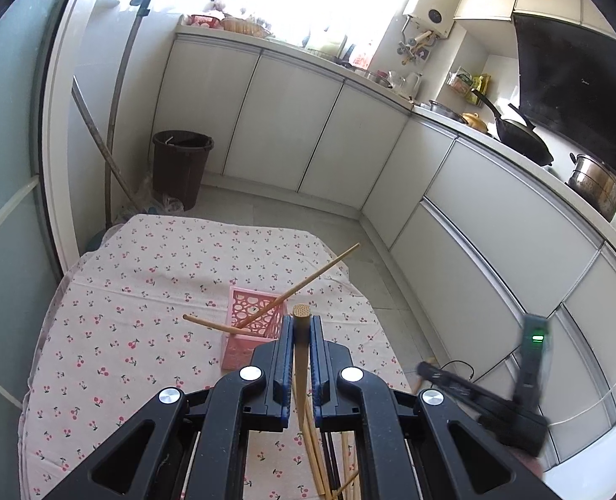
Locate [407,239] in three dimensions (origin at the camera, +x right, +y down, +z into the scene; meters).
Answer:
(0.447, -0.048, 1.107)

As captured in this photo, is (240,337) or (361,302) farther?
(361,302)

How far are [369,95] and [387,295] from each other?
3.114ft

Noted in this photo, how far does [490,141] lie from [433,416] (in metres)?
0.991

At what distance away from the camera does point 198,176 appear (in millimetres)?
962

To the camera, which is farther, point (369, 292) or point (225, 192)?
point (225, 192)

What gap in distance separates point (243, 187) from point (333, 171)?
474mm

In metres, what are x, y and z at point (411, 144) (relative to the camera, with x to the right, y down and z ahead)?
(0.513, -0.527, 1.149)

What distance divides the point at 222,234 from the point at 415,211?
2.843ft

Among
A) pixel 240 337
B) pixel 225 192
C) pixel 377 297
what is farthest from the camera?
pixel 225 192

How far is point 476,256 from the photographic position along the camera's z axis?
0.757m

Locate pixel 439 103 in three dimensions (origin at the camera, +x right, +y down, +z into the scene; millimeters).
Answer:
(669, -751, 1047)

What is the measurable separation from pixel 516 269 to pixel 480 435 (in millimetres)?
810

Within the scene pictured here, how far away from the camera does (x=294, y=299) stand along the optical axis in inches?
18.99

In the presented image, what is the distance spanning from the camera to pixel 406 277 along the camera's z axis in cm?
108.4

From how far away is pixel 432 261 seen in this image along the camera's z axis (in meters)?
0.949

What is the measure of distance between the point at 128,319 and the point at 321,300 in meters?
0.359

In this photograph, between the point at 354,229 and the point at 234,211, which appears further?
the point at 354,229

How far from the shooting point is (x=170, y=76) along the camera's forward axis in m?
0.829

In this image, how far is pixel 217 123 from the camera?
3.392ft

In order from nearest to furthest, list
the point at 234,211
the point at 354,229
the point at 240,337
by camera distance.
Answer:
the point at 240,337, the point at 234,211, the point at 354,229

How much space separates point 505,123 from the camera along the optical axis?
77.9 cm

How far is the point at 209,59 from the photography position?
832 mm
